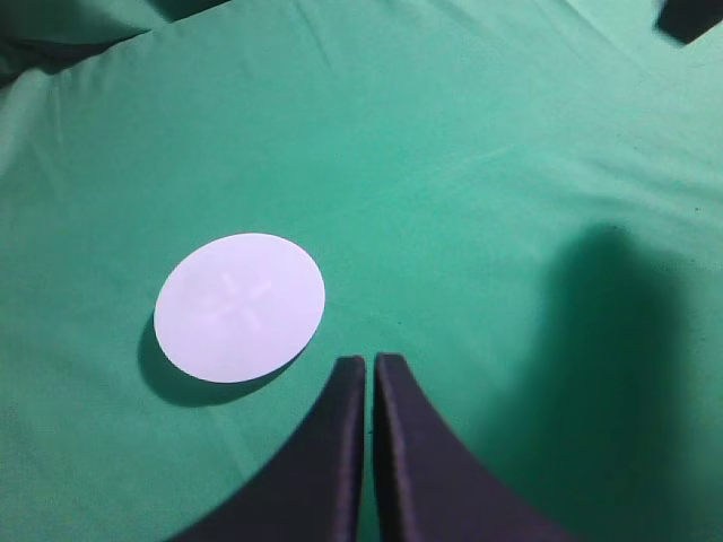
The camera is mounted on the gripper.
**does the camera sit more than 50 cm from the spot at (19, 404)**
No

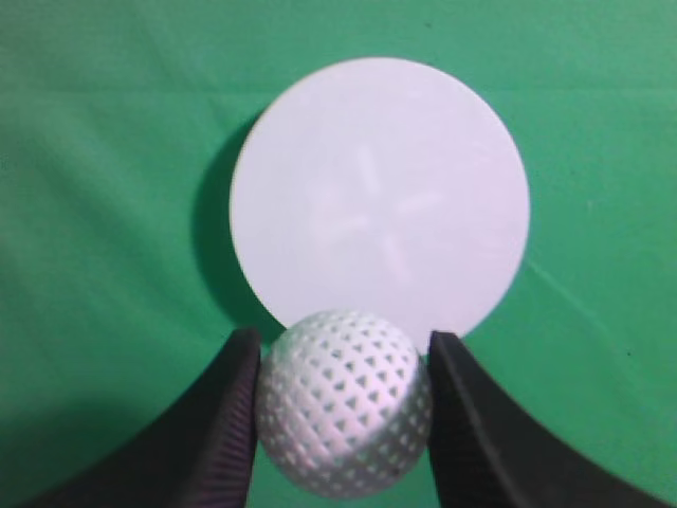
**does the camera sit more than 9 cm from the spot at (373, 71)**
Yes

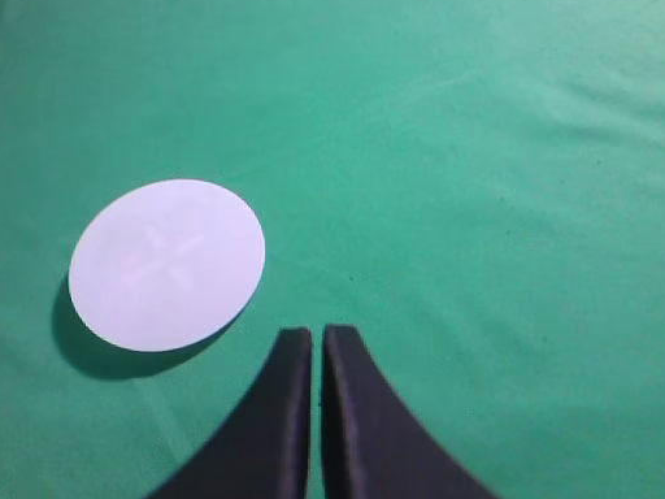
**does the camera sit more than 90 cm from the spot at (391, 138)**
No

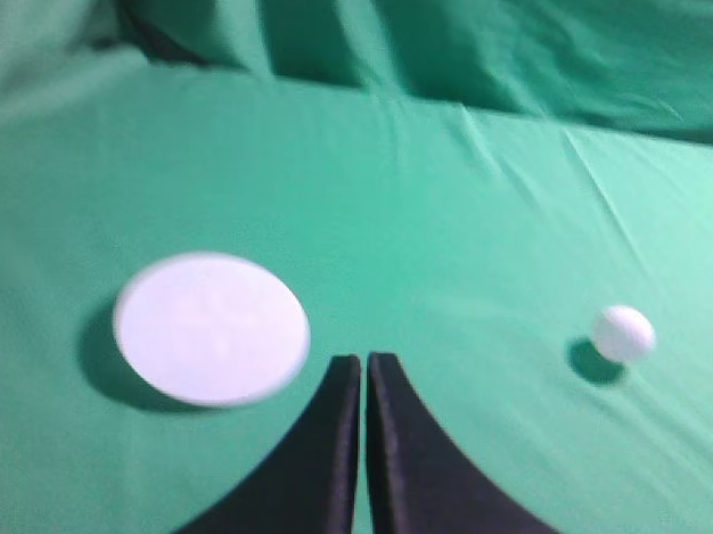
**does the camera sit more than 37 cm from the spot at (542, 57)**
Yes

